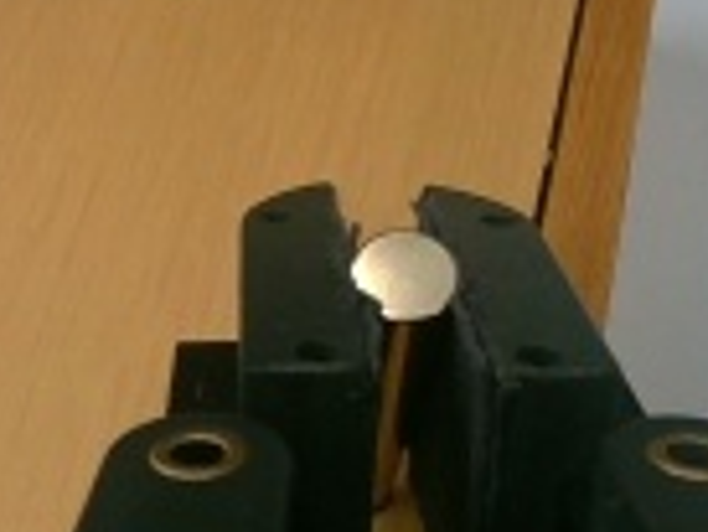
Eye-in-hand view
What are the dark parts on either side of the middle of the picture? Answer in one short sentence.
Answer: They are the black jaws of a gripper.
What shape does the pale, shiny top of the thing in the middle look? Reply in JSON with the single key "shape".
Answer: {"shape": "round"}
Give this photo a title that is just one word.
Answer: Gripped
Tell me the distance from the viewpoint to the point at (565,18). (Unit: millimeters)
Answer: approximately 149 mm
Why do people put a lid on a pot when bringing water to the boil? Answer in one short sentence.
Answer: A lid keeps heat in, so the water boils sooner.
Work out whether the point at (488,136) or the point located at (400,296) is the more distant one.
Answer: the point at (488,136)
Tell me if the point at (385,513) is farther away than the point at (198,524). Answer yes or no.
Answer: yes
